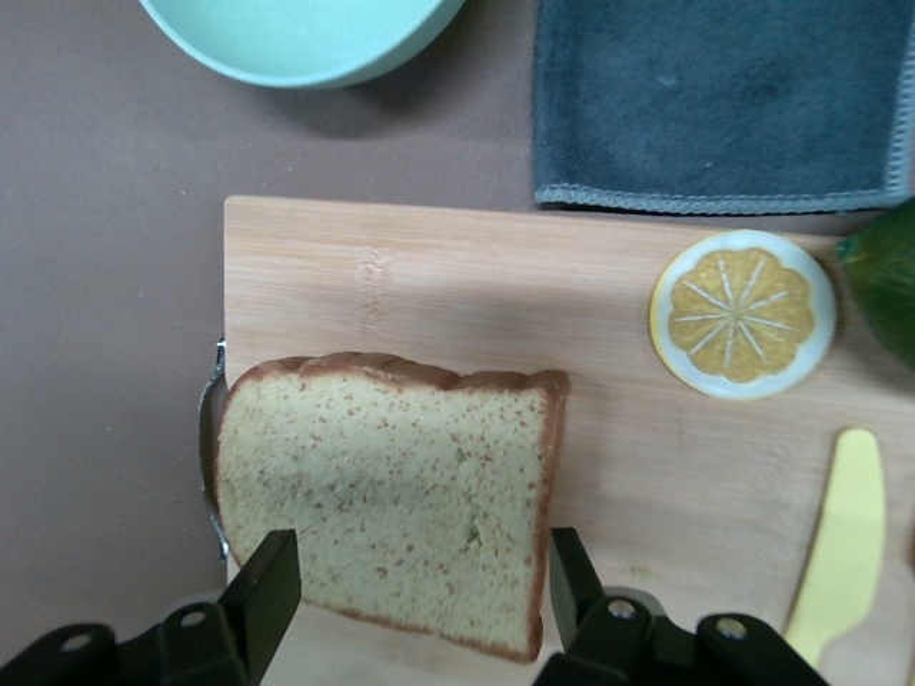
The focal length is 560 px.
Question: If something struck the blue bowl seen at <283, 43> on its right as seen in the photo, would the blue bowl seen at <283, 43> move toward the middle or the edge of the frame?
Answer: the edge

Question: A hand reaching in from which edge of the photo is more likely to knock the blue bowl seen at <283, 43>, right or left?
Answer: left

